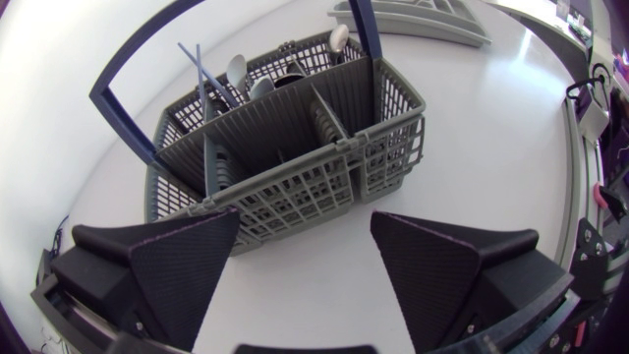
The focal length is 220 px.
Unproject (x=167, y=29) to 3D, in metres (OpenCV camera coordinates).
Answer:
(-0.392, -0.372, 0.466)

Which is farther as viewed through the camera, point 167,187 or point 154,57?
point 154,57

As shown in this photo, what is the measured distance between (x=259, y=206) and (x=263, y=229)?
0.129ft

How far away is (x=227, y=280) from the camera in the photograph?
0.211 m

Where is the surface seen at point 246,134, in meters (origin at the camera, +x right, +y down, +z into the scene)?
(-0.052, -0.023, 0.192)

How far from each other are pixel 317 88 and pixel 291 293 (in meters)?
0.192

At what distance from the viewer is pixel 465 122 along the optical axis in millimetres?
241

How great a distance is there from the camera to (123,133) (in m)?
0.135

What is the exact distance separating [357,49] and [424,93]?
0.510 ft

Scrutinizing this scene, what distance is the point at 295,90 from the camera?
0.575ft

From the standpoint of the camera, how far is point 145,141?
6.35 inches

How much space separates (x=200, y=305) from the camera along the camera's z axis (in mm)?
69

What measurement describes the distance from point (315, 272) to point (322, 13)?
63.2cm

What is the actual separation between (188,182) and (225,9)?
0.625m

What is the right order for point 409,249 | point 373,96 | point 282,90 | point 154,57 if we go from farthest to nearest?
point 154,57, point 373,96, point 282,90, point 409,249

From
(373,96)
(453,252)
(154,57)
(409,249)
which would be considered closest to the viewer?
(453,252)

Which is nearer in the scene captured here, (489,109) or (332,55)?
(332,55)

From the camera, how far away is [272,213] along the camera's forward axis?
0.164 metres

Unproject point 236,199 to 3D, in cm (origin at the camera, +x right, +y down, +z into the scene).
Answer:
(-4.3, 2.4, 13.3)

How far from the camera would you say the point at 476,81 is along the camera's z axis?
27.3 centimetres

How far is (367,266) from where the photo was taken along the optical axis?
0.618ft

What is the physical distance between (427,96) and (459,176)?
0.132 meters
